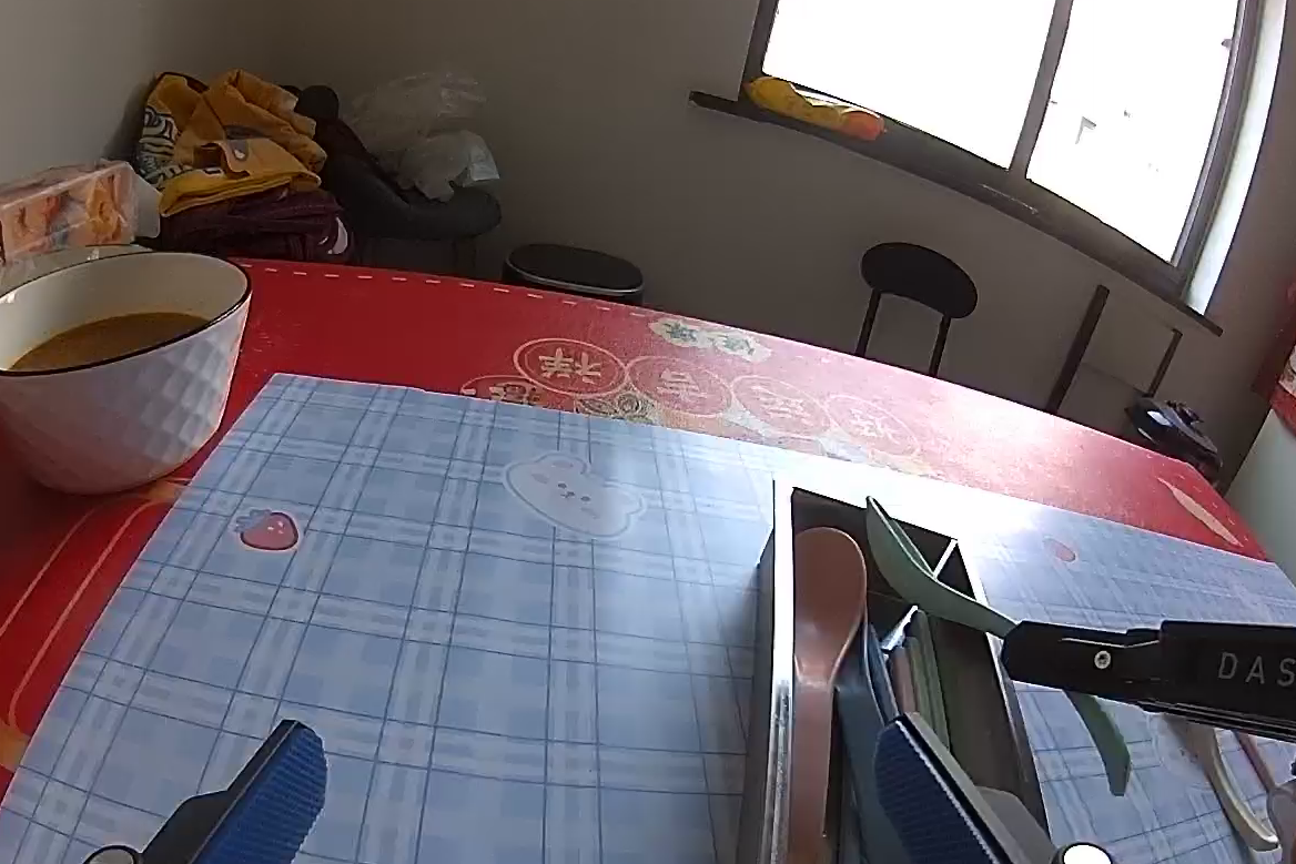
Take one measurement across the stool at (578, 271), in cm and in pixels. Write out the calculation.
Physical size ≈ 22.7 cm
Edges: (506, 259), (643, 282)
Size in the image = √((643 − 506)² + (282 − 259)²) = 139 px
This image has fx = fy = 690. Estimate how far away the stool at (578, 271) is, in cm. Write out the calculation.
Distance from the camera = focal length × physical size / size in the image = 690 × 22.7 / 139 = 112.7 cm
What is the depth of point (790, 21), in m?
1.03
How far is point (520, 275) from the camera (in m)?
1.01
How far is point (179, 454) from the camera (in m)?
0.26
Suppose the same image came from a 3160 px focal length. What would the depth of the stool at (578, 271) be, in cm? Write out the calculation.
Distance from the camera = focal length × physical size / size in the image = 3160 × 22.7 / 139 = 516.1 cm
